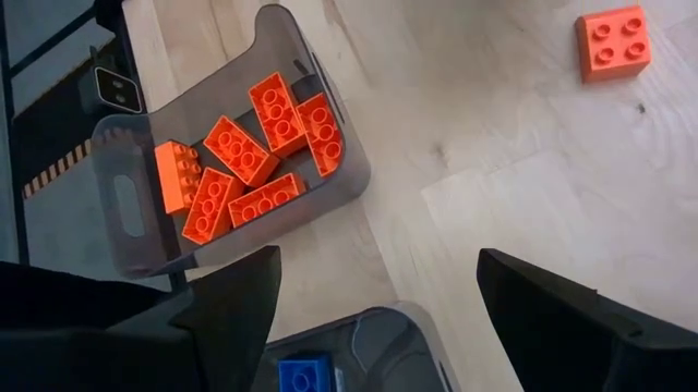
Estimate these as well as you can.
Would moving the gripper rightward in the image take it from the orange block at (612, 31) toward the small blue block at (303, 374)?
=> No
Suppose a gust pushed the orange block at (612, 31) rightward in the camera's view. Would that bring it nearer to the small blue block at (303, 374) side to side?
=> No
